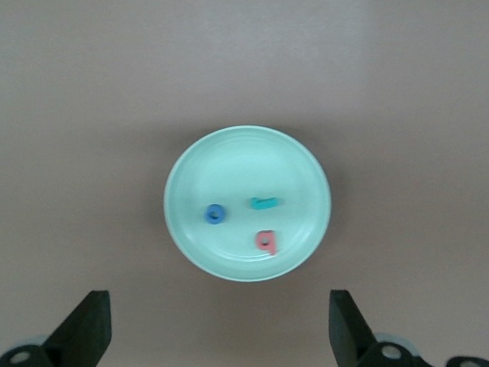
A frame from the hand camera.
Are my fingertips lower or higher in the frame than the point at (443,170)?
Lower.
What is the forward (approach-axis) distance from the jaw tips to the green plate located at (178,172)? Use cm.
~28.4 cm.
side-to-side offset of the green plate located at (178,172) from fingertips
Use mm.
69 mm left.
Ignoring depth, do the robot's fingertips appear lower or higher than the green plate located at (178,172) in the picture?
Lower.
